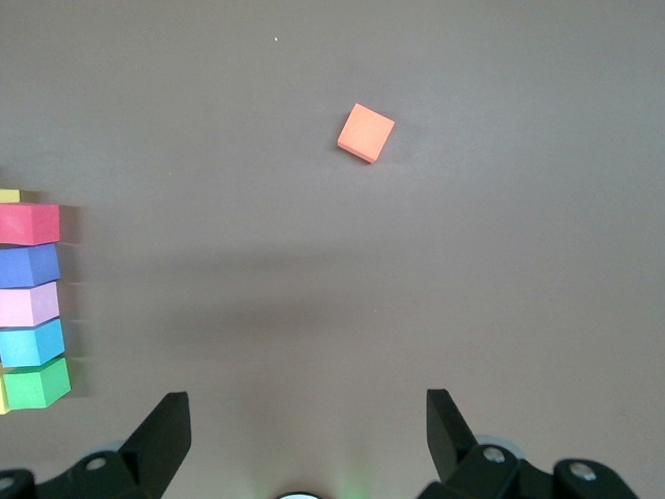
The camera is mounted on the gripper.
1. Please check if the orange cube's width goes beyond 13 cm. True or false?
false
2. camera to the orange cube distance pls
Roughly 57 cm from the viewpoint.
